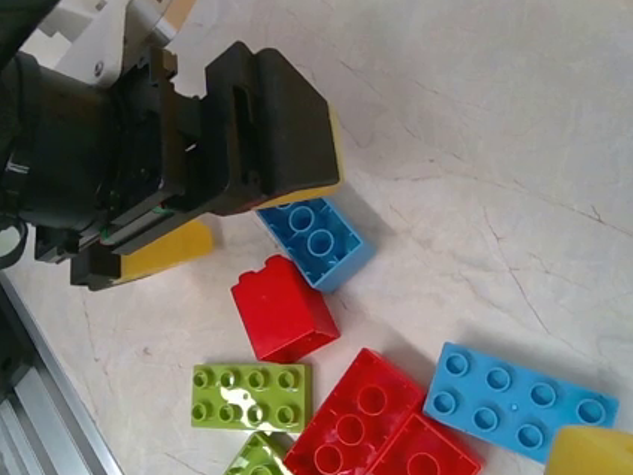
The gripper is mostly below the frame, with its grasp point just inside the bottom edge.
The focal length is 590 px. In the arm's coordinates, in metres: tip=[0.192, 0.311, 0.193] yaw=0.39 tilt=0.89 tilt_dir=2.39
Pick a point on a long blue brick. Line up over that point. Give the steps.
Long blue brick: at (520, 399)
Where the gripper would land: (441, 444)
Error right in the image: about 0.030 m
Error up in the image: about 0.016 m
Image right, in the arm's axes = (cos(yaw), sin(yaw)) = (cos(0.39), sin(0.39)) = (0.925, 0.380)
Image up, in the arm's axes = (-sin(yaw), cos(yaw)) = (-0.380, 0.925)
Move = error right * image right + error up * image up = 0.030 * (0.925, 0.380) + 0.016 * (-0.380, 0.925) = (0.022, 0.026) m
Target = tip + move = (0.192, 0.311) + (0.022, 0.026) = (0.214, 0.337) m
Length of the move = sqrt(0.022^2 + 0.026^2) = 0.034 m
Lined up already (within 0.02 m)? 0.034 >= 0.02, so no
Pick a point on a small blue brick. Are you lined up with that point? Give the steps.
Small blue brick: at (314, 242)
Where the gripper would land: (441, 444)
Error right in the image: about -0.049 m
Error up in the image: about 0.091 m
Image right, in the arm's axes = (cos(yaw), sin(yaw)) = (cos(0.39), sin(0.39)) = (0.925, 0.380)
Image up, in the arm's axes = (-sin(yaw), cos(yaw)) = (-0.380, 0.925)
Move = error right * image right + error up * image up = -0.049 * (0.925, 0.380) + 0.091 * (-0.380, 0.925) = (-0.080, 0.066) m
Target = tip + move = (0.192, 0.311) + (-0.080, 0.066) = (0.112, 0.377) m
Length of the move = sqrt((-0.080)^2 + 0.066^2) = 0.104 m
Lined up (within 0.02 m)? 0.104 >= 0.02, so no
